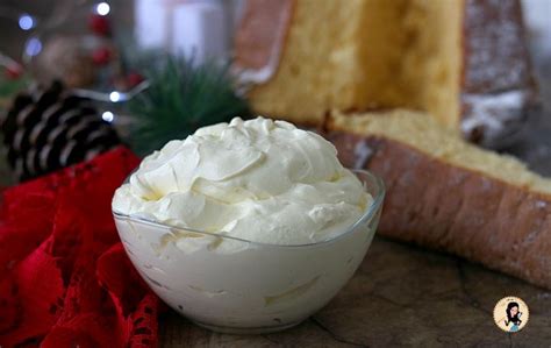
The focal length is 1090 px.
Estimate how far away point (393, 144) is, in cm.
74.1
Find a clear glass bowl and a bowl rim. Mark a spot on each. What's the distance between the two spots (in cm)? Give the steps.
Clear glass bowl: at (248, 270), depth ≈ 54.4 cm
Bowl rim: at (349, 229), depth ≈ 55.8 cm
Gap across the image ≈ 5.5 cm
Depth gap = 55.8 - 54.4 = 1.4 cm
Distance = sqrt(gap across the image^2 + depth gap^2) = sqrt(5.5^2 + 1.4^2) = 5.7 cm
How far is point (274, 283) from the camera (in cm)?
55.3
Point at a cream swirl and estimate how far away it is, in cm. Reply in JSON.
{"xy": [248, 185], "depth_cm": 55.3}
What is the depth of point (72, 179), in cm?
70.2
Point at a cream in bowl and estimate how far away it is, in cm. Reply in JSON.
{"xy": [248, 225], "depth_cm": 53.9}
